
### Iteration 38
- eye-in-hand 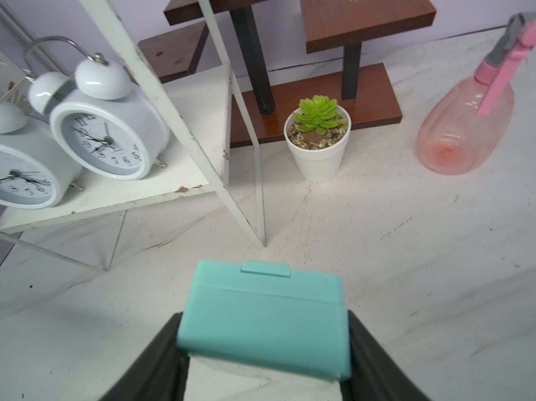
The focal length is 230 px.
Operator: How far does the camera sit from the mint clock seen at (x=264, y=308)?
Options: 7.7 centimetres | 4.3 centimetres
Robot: 7.7 centimetres
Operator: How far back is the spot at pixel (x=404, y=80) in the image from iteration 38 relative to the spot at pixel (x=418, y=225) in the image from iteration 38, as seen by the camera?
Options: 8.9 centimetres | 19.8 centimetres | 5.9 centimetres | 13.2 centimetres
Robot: 13.2 centimetres
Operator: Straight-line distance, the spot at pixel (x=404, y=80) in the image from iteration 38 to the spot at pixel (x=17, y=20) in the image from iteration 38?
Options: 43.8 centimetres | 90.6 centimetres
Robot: 90.6 centimetres

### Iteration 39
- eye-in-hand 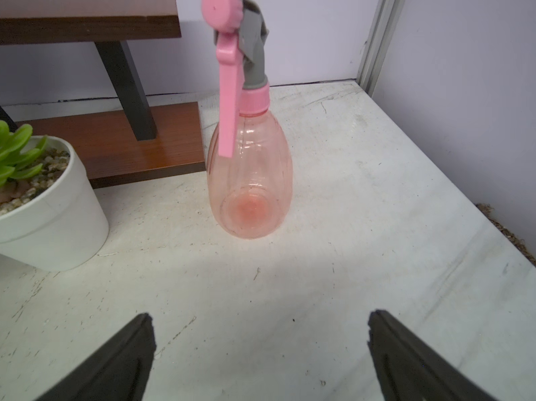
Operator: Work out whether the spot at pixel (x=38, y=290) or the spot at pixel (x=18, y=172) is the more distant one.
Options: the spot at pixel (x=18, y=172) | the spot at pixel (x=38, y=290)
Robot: the spot at pixel (x=38, y=290)

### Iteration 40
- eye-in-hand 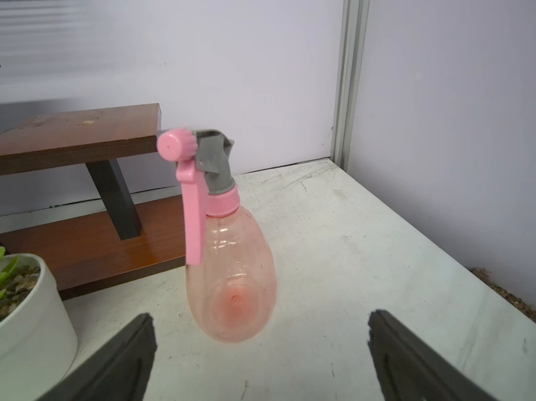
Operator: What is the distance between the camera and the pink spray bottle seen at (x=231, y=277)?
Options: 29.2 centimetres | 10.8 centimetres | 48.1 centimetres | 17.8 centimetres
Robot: 17.8 centimetres
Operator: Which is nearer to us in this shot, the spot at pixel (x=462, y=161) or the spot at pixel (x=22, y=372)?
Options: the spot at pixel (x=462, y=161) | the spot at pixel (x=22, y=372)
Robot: the spot at pixel (x=22, y=372)
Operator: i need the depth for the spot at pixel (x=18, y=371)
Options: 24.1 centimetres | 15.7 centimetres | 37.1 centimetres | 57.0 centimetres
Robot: 15.7 centimetres
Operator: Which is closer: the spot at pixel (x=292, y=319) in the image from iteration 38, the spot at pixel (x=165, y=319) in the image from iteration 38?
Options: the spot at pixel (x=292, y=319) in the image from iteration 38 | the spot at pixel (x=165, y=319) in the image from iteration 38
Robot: the spot at pixel (x=292, y=319) in the image from iteration 38
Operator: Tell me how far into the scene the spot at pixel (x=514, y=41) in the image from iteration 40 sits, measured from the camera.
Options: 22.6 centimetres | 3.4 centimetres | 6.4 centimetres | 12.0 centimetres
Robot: 22.6 centimetres
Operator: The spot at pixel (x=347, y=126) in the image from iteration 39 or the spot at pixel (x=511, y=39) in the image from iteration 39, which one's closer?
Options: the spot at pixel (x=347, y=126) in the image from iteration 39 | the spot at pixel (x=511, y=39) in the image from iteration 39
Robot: the spot at pixel (x=511, y=39) in the image from iteration 39
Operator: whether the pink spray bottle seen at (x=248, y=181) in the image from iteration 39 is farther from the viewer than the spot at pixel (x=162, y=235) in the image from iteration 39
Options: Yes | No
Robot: No
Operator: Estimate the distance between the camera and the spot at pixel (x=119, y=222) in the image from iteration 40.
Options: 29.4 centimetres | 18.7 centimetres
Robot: 29.4 centimetres
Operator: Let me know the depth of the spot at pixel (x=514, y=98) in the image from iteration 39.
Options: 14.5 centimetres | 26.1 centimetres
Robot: 26.1 centimetres
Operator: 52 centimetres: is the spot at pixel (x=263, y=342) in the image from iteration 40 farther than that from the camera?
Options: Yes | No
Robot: No
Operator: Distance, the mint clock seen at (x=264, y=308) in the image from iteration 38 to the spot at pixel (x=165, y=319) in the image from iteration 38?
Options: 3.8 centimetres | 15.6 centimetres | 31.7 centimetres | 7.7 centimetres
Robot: 31.7 centimetres
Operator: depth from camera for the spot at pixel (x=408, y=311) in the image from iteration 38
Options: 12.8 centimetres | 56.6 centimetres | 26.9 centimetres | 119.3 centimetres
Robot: 26.9 centimetres
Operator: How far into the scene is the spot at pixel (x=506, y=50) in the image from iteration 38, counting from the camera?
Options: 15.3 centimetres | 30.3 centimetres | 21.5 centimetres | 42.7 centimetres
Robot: 21.5 centimetres
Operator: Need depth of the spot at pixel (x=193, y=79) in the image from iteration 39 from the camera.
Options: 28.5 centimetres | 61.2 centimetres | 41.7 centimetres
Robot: 41.7 centimetres
